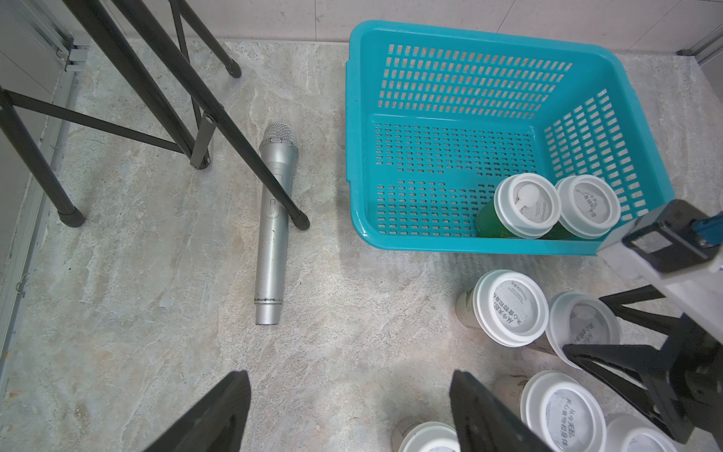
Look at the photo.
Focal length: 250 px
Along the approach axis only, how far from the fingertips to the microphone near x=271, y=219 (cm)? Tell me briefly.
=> 20.7 cm along the approach axis.
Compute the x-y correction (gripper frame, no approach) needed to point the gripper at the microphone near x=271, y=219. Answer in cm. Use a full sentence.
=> Move the gripper 9.4 cm to the left and 2.9 cm down.
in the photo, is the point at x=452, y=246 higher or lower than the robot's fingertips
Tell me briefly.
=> The point at x=452, y=246 is higher in the photo.
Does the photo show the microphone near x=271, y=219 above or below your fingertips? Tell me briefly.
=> In the photo, the microphone near x=271, y=219 is above the fingertips.
